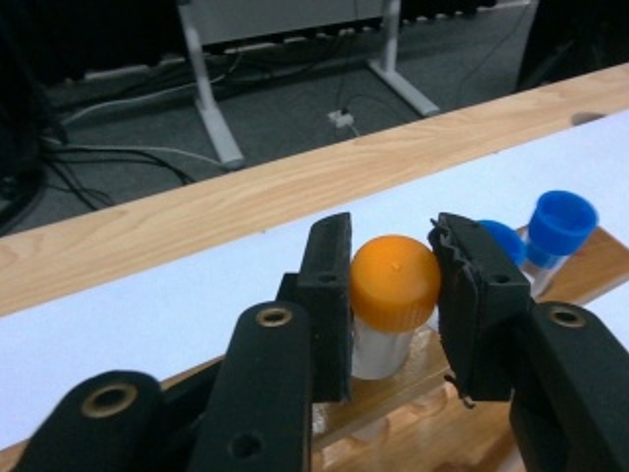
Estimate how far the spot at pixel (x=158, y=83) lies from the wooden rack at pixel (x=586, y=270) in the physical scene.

189.3 cm

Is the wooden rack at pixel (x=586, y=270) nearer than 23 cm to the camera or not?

yep

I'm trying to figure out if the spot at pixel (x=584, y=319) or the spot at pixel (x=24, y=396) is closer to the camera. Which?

the spot at pixel (x=584, y=319)

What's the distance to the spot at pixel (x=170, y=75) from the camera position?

183.4 cm

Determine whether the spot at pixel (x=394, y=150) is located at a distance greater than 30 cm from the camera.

yep

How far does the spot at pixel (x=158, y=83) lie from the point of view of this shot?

177.4 cm

